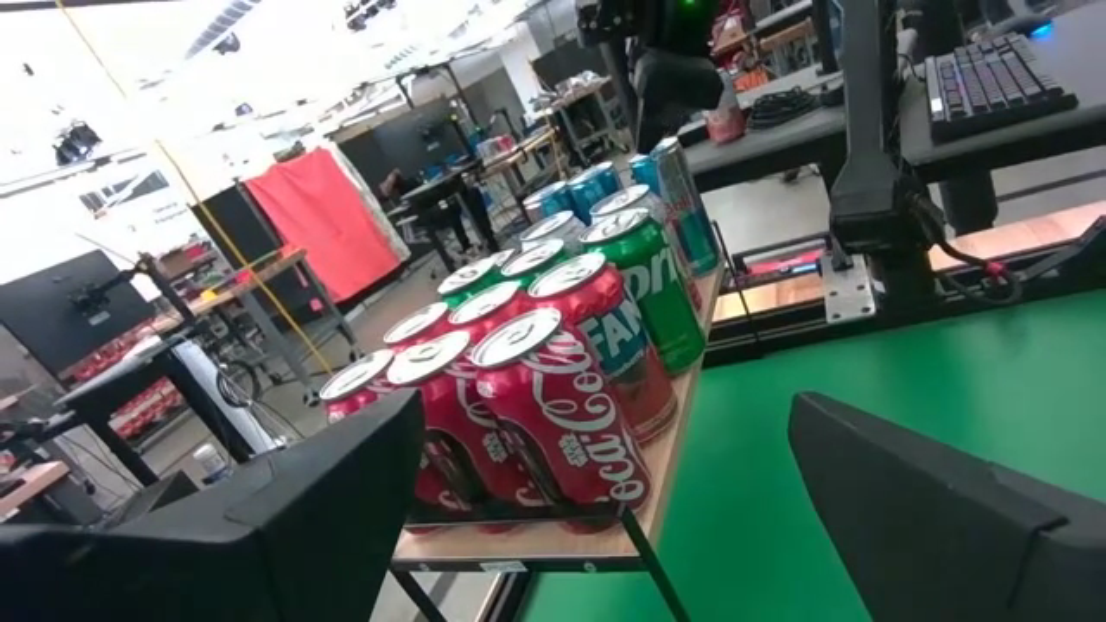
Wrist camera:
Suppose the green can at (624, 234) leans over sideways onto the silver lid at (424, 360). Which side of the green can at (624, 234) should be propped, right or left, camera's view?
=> left
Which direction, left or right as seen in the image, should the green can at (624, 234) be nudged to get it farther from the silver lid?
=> right
